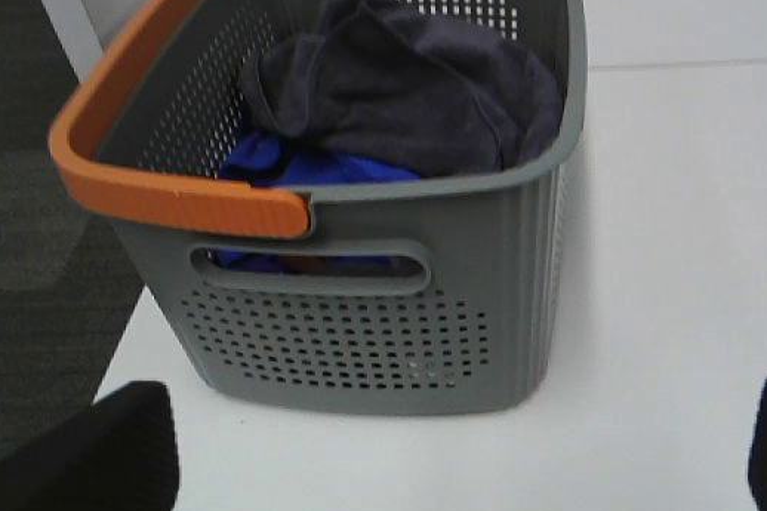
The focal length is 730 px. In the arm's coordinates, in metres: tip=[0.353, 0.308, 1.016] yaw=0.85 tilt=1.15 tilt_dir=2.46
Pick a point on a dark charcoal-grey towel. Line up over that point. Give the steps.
Dark charcoal-grey towel: at (402, 85)
Where the gripper would land: below the picture
Gap right in the picture ≈ -0.056 m
Gap up in the picture ≈ 0.390 m
Picture right, in the arm's axes = (cos(yaw), sin(yaw)) = (cos(0.85), sin(0.85)) = (0.660, 0.751)
Picture up, in the arm's axes = (-sin(yaw), cos(yaw)) = (-0.751, 0.660)
Move = gap right × picture right + gap up × picture up = -0.056 × (0.660, 0.751) + 0.390 × (-0.751, 0.660) = (-0.330, 0.215) m
Target = tip + move = (0.353, 0.308) + (-0.330, 0.215) = (0.023, 0.523) m
Length of the move = √((-0.330)² + 0.215²) = 0.394 m
Lined up before the move (within 0.02 m)? 0.394 ≥ 0.02, so no
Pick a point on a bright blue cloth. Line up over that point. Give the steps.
Bright blue cloth: at (292, 172)
Where the gripper would land: below the picture
Gap right in the picture ≈ -0.138 m
Gap up in the picture ≈ 0.348 m
Picture right, in the arm's axes = (cos(yaw), sin(yaw)) = (cos(0.85), sin(0.85)) = (0.660, 0.751)
Picture up, in the arm's axes = (-sin(yaw), cos(yaw)) = (-0.751, 0.660)
Move = gap right × picture right + gap up × picture up = -0.138 × (0.660, 0.751) + 0.348 × (-0.751, 0.660) = (-0.352, 0.126) m
Target = tip + move = (0.353, 0.308) + (-0.352, 0.126) = (0.001, 0.434) m
Length of the move = √((-0.352)² + 0.126²) = 0.374 m
Lined up before the move (within 0.02 m)? 0.374 ≥ 0.02, so no
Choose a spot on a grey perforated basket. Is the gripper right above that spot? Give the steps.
Grey perforated basket: at (381, 317)
Where the gripper would land: below the picture
Gap right in the picture ≈ -0.053 m
Gap up in the picture ≈ 0.177 m
Picture right, in the arm's axes = (cos(yaw), sin(yaw)) = (cos(0.85), sin(0.85)) = (0.660, 0.751)
Picture up, in the arm's axes = (-sin(yaw), cos(yaw)) = (-0.751, 0.660)
Move = gap right × picture right + gap up × picture up = -0.053 × (0.660, 0.751) + 0.177 × (-0.751, 0.660) = (-0.168, 0.077) m
Target = tip + move = (0.353, 0.308) + (-0.168, 0.077) = (0.185, 0.385) m
Length of the move = √((-0.168)² + 0.077²) = 0.185 m
Lined up (within 0.02 m)? 0.185 ≥ 0.02, so no
